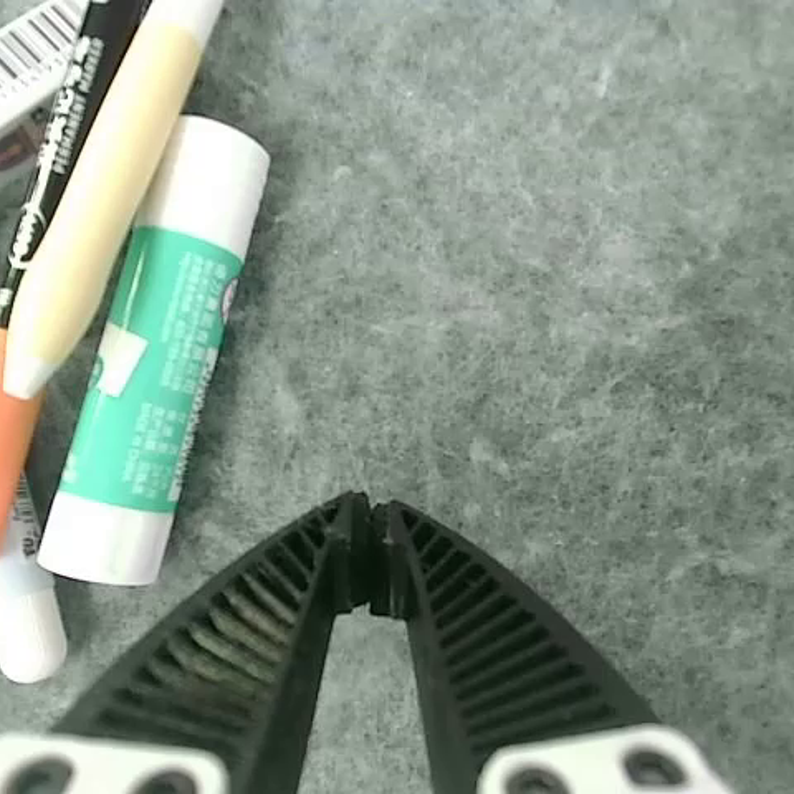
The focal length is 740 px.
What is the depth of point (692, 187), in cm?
14.3
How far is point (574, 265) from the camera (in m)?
0.142
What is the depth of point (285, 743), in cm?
8.8
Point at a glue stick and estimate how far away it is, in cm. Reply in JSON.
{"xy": [153, 381], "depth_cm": 12.6}
